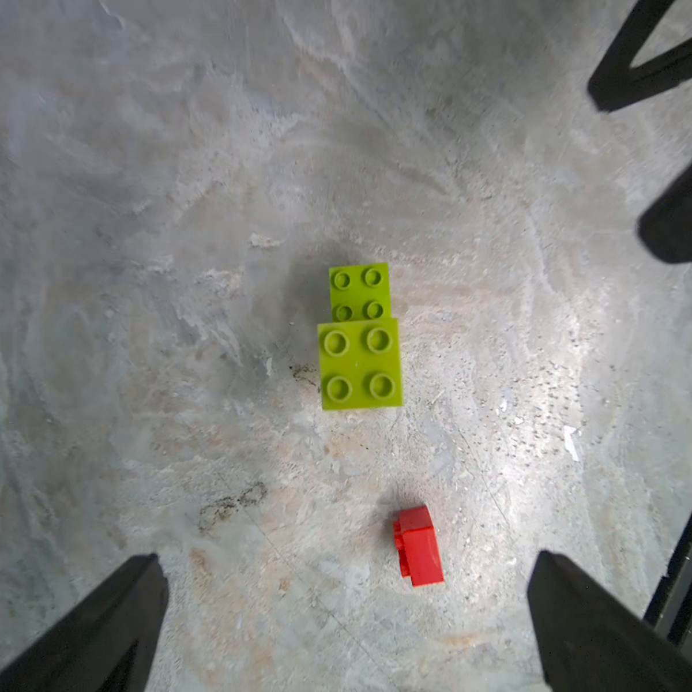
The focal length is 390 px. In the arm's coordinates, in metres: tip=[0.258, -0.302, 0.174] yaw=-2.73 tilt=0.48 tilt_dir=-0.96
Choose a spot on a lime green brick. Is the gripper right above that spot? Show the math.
Lime green brick: at (360, 347)
Spot straight below the gripper: (369, 432)
Error right in the image ~ 0.000 m
Error up in the image ~ 0.052 m
Image right, in the arm's axes = (cos(yaw), sin(yaw)) = (cos(-2.73), sin(-2.73)) = (-0.916, -0.400)
Image up, in the arm's axes = (-sin(yaw), cos(yaw)) = (0.400, -0.916)
Move = error right * image right + error up * image up = 0.000 * (-0.916, -0.400) + 0.052 * (0.400, -0.916) = (0.021, -0.048) m
Target = tip + move = (0.258, -0.302) + (0.021, -0.048) = (0.279, -0.350) m
Distance to move = sqrt(0.021**2 + (-0.048)**2) = 0.052 m
Lined up (within 0.02 m)? 0.052 >= 0.02, so no
